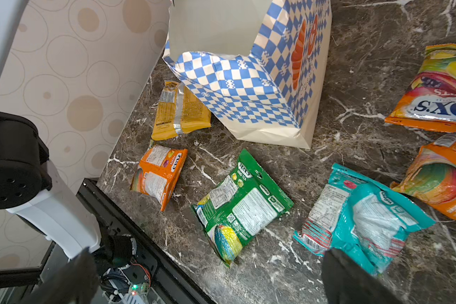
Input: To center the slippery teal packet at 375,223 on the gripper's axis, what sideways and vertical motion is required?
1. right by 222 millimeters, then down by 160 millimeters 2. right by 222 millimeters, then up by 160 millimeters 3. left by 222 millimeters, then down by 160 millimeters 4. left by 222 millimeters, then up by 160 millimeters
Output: 1.
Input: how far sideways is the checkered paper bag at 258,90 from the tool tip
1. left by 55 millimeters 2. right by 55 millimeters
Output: 2.
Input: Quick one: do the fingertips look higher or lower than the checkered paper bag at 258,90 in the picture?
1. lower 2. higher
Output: 1.
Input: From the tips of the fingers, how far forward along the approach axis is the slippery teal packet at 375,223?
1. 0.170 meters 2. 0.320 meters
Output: 1.
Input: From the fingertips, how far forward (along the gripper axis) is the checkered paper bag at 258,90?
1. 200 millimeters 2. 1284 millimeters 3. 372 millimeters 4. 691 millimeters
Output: 1.
